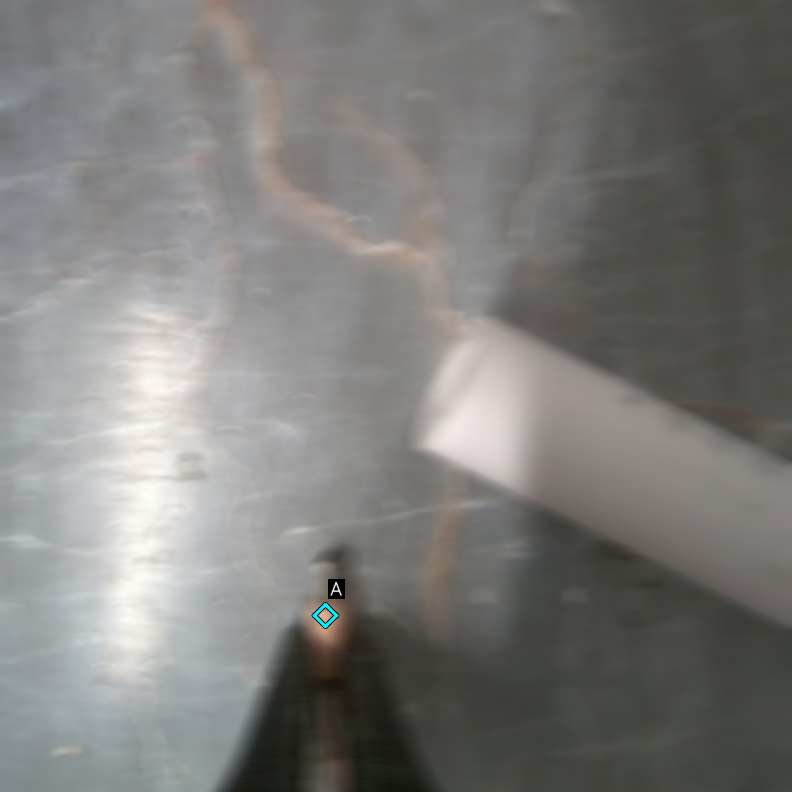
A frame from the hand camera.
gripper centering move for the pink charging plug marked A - 0.002 m to the left; 0.015 m up
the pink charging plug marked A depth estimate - 0.085 m
